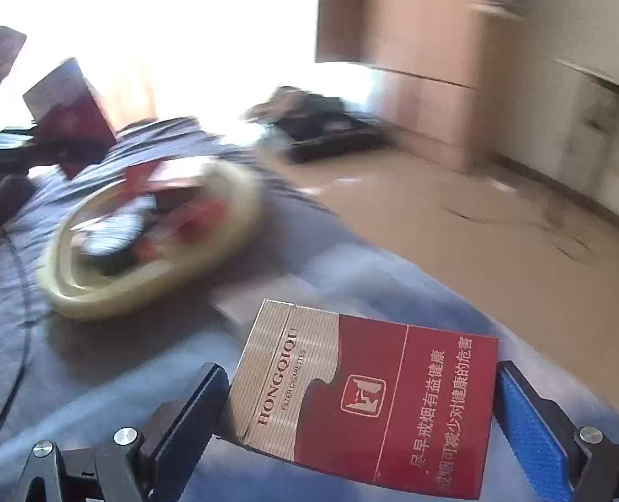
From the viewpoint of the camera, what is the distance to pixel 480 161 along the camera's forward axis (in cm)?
167.2

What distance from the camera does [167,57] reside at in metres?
1.546

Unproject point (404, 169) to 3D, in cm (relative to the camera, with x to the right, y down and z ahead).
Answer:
(46.4, -40.8, 162.8)

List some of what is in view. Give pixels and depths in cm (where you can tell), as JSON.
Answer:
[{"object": "red pack", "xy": [381, 389], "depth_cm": 9.2}, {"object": "wardrobe", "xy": [408, 31], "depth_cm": 148.0}, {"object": "bowl", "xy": [94, 304]}]

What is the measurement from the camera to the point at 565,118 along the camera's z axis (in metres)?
1.306

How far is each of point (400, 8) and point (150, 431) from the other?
1.982 metres

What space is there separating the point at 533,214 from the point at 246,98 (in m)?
1.745

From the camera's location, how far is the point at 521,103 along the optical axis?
1490mm

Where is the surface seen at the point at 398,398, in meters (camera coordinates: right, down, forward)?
(0.025, 0.042, 0.090)

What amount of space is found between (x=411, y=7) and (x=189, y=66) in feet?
4.036

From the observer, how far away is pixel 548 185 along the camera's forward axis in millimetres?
1500

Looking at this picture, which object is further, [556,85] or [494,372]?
[556,85]

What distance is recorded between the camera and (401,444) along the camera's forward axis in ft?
0.267

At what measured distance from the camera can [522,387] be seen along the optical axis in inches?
3.08

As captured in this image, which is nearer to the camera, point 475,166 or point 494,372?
point 494,372

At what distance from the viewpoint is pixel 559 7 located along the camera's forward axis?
1.045m

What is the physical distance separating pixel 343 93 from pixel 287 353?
2242 mm
